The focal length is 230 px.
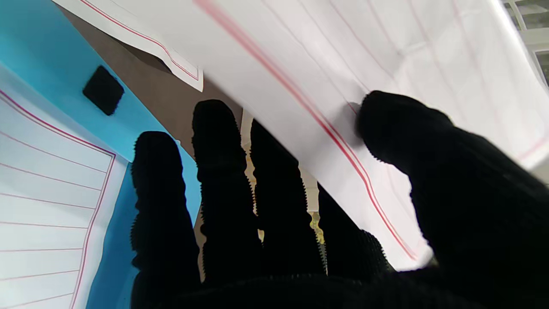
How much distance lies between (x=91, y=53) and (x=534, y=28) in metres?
0.75

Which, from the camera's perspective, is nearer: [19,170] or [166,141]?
[166,141]

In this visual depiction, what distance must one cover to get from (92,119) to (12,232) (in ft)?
0.27

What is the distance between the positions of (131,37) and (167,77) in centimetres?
7.2

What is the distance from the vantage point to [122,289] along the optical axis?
22.7 centimetres

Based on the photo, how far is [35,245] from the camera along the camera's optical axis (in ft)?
0.49

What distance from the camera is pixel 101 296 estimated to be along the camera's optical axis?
204 millimetres

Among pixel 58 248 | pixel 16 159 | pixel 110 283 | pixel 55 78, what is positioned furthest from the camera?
pixel 110 283

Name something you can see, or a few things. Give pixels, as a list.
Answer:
- sheet (343,52)

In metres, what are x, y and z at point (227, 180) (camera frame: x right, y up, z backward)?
(-0.020, -0.011, -0.091)

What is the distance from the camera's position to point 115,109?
15.5 centimetres

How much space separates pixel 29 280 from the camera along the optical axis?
14.6cm

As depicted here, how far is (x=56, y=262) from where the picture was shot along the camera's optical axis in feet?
0.54

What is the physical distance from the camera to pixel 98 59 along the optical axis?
144mm

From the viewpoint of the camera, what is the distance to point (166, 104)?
0.31 meters

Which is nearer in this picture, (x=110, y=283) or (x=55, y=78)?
(x=55, y=78)

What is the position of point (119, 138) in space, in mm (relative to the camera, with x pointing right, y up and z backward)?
(-110, 9, -161)

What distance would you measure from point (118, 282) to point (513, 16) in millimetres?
840
